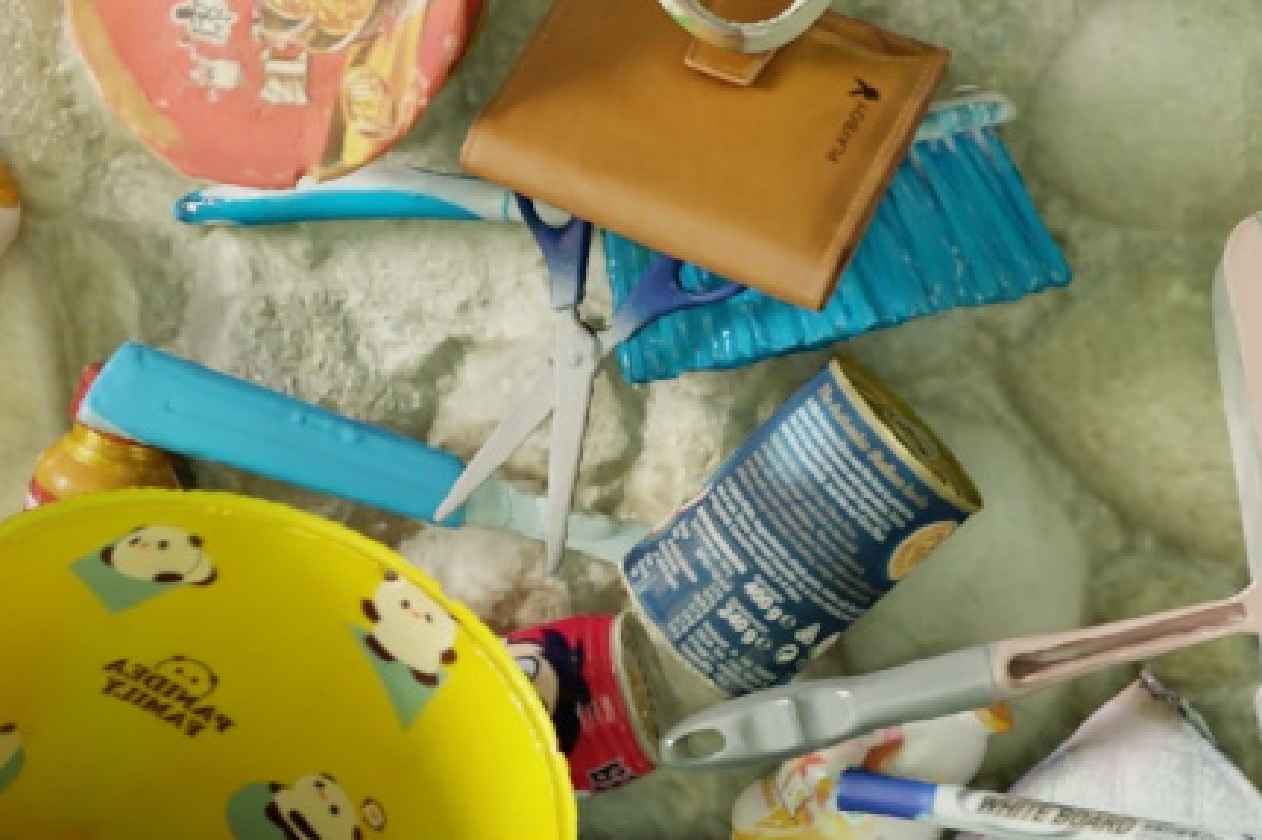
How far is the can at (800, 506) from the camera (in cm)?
95.0
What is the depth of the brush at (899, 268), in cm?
95.2
